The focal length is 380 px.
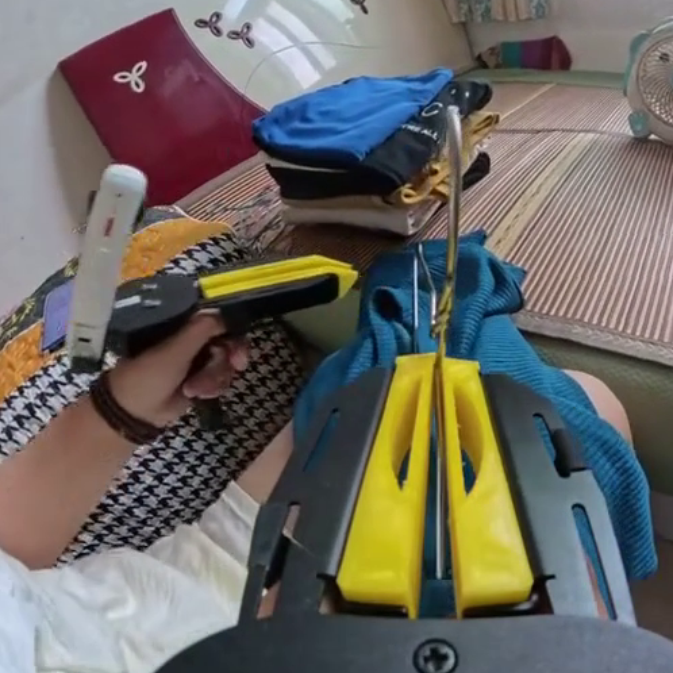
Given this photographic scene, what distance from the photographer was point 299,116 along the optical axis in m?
0.557

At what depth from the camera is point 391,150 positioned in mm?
478

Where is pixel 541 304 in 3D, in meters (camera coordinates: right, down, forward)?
(0.232, -0.041, 0.390)

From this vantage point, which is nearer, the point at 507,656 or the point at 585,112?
the point at 507,656

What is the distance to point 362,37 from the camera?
1158 millimetres

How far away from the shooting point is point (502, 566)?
0.177ft

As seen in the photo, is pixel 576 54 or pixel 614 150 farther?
pixel 576 54

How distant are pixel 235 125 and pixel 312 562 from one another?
1.118 m

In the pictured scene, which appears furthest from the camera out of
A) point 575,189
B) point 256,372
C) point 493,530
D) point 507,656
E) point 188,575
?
point 256,372

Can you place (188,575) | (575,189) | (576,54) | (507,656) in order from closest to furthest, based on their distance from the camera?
(507,656) < (188,575) < (575,189) < (576,54)

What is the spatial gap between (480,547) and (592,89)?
1.525 metres

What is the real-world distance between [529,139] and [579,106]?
0.373 metres

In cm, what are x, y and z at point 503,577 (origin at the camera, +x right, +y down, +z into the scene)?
(2.6, 4.2, 5.2)

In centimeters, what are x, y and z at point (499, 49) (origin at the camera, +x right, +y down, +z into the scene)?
(66.2, -140.4, 141.8)

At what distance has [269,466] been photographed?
0.337 m

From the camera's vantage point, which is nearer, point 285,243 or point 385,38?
point 285,243

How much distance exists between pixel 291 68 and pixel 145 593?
4.170 ft

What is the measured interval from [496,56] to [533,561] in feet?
6.851

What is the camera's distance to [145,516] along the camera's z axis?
0.567m

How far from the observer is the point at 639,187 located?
469 mm

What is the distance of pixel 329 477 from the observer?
0.259 feet

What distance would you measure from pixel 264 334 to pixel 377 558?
62.3 cm

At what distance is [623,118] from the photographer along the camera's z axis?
702 mm
